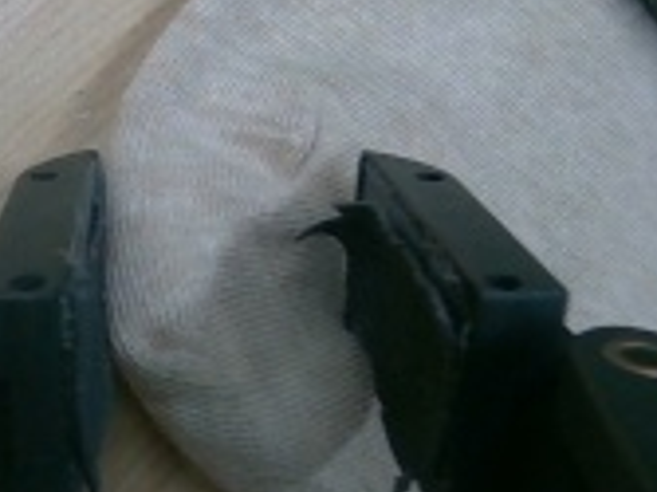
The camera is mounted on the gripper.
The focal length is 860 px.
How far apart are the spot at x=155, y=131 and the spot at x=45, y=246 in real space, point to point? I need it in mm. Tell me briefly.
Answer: Straight line: 27 mm.
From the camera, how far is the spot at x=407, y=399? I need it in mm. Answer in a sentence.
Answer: I'd say 87 mm.
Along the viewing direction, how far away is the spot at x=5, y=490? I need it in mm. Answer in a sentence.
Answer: That's 68 mm.
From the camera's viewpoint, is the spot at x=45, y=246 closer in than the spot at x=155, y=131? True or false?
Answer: True.
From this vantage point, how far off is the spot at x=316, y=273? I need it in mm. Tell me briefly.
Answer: About 102 mm from the camera.
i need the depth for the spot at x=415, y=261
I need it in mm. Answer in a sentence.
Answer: I'd say 86 mm.
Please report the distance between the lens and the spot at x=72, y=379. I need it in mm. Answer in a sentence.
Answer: Its depth is about 71 mm.
